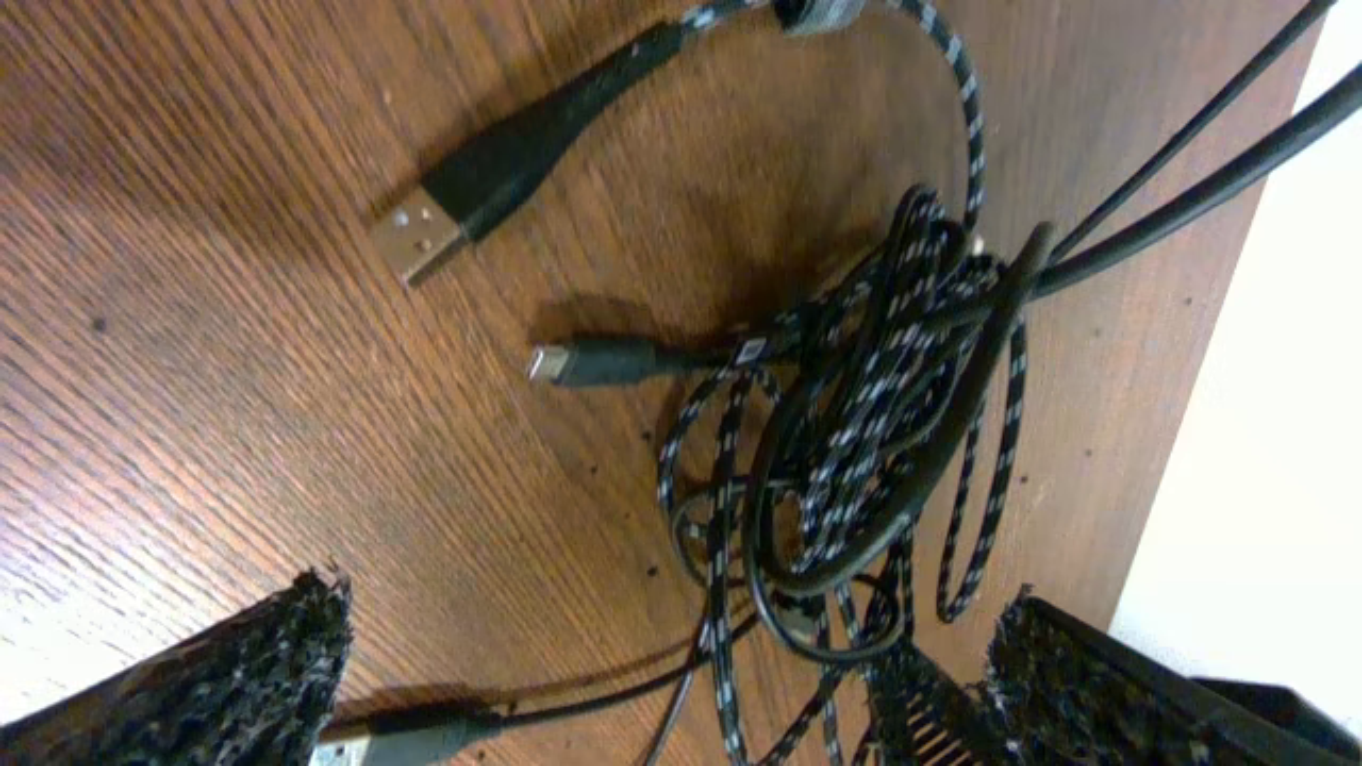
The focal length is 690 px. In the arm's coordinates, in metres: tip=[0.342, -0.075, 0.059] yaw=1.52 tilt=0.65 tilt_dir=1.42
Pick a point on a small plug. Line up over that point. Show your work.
Small plug: pixel (567, 367)
Spot straight below the gripper: (457, 394)
Error right in the image ≈ 0.025 m
Error up in the image ≈ 0.000 m
Image right, in the arm's axes = (cos(yaw), sin(yaw)) = (cos(1.52), sin(1.52)) = (0.051, 0.999)
Image up, in the arm's axes = (-sin(yaw), cos(yaw)) = (-0.999, 0.051)
Move = error right × image right + error up × image up = 0.025 × (0.051, 0.999) + 0.000 × (-0.999, 0.051) = (0.001, 0.025) m
Goal = tip + move = (0.342, -0.075) + (0.001, 0.025) = (0.343, -0.050) m
Length of the move = √(0.001² + 0.025²) = 0.025 m
Lined up before the move (within 0.02 m)? 0.025 ≥ 0.02, so no
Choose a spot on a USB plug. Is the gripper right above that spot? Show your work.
USB plug: pixel (437, 224)
Spot straight below the gripper: (457, 394)
Error right in the image ≈ 0.001 m
Error up in the image ≈ 0.038 m
Image right, in the arm's axes = (cos(yaw), sin(yaw)) = (cos(1.52), sin(1.52)) = (0.051, 0.999)
Image up, in the arm's axes = (-sin(yaw), cos(yaw)) = (-0.999, 0.051)
Move = error right × image right + error up × image up = 0.001 × (0.051, 0.999) + 0.038 × (-0.999, 0.051) = (-0.038, 0.003) m
Goal = tip + move = (0.342, -0.075) + (-0.038, 0.003) = (0.304, -0.072) m
Length of the move = √((-0.038)² + 0.003²) = 0.038 m
Lined up (within 0.02 m)? 0.038 ≥ 0.02, so no
